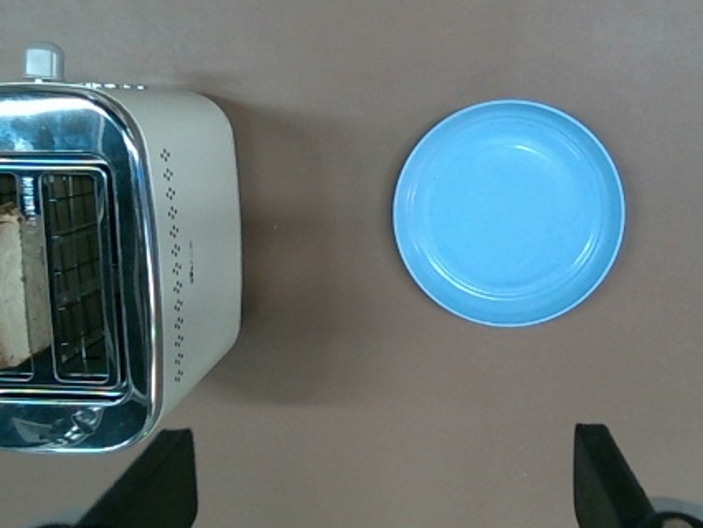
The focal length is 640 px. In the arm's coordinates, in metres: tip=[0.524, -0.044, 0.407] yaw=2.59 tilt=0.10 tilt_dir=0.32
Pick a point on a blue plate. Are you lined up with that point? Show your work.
Blue plate: at (510, 202)
Going straight down, the gripper lands at: (446, 193)
Offset right in the picture ~ 0.057 m
Offset up in the picture ~ -0.008 m
Picture right, in the arm's axes = (cos(yaw), sin(yaw)) = (cos(2.59), sin(2.59)) = (-0.852, 0.524)
Picture up, in the arm's axes = (-sin(yaw), cos(yaw)) = (-0.524, -0.852)
Move = offset right * picture right + offset up * picture up = 0.057 * (-0.852, 0.524) + (-0.008) * (-0.524, -0.852) = (-0.044, 0.037) m
Target = tip + move = (0.524, -0.044) + (-0.044, 0.037) = (0.480, -0.007) m
Length of the move = sqrt((-0.044)**2 + 0.037**2) = 0.057 m
Lined up (within 0.02 m)? 0.057 >= 0.02, so no
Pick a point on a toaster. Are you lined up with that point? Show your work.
Toaster: at (117, 174)
Going straight down, the gripper lands at: (446, 193)
Offset right in the picture ~ -0.200 m
Offset up in the picture ~ 0.040 m
Picture right, in the arm's axes = (cos(yaw), sin(yaw)) = (cos(2.59), sin(2.59)) = (-0.852, 0.524)
Picture up, in the arm's axes = (-sin(yaw), cos(yaw)) = (-0.524, -0.852)
Move = offset right * picture right + offset up * picture up = -0.200 * (-0.852, 0.524) + 0.040 * (-0.524, -0.852) = (0.149, -0.139) m
Target = tip + move = (0.524, -0.044) + (0.149, -0.139) = (0.673, -0.183) m
Length of the move = sqrt(0.149**2 + (-0.139)**2) = 0.204 m
Lined up (within 0.02 m)? 0.204 >= 0.02, so no
